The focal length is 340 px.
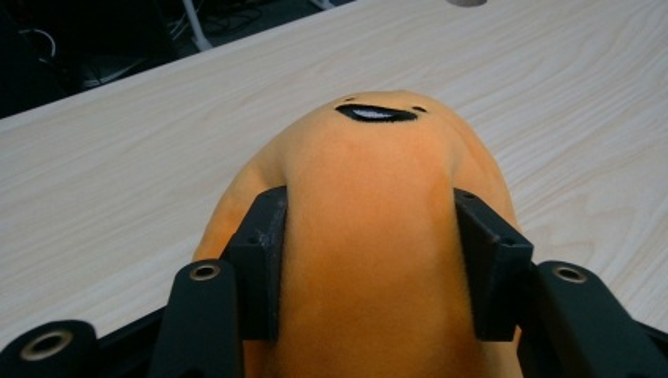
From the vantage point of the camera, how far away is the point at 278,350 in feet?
0.263

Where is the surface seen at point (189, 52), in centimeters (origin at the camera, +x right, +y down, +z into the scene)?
(-71.2, -67.5, 168.0)

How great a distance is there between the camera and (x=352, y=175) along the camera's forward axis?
0.089 metres

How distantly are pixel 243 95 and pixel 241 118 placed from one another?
35 mm

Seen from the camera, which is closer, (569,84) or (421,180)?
(421,180)

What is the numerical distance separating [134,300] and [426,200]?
179 millimetres

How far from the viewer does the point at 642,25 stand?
344 millimetres

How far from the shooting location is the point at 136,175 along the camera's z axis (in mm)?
253

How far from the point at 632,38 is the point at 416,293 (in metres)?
0.407

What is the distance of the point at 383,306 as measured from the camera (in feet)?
0.258

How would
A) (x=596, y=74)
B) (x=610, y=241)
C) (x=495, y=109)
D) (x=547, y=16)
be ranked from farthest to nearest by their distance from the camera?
1. (x=547, y=16)
2. (x=596, y=74)
3. (x=495, y=109)
4. (x=610, y=241)

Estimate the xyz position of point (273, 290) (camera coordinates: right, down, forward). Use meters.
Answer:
(-0.014, 0.023, 0.077)

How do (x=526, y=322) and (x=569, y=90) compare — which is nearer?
(x=526, y=322)

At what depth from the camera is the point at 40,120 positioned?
0.305m

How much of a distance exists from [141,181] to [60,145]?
0.096 metres

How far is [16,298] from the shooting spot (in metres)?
0.195

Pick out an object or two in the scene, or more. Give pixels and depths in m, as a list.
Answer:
- plush toy (371, 260): 0.081 m

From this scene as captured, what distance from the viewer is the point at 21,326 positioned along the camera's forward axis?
0.603 feet
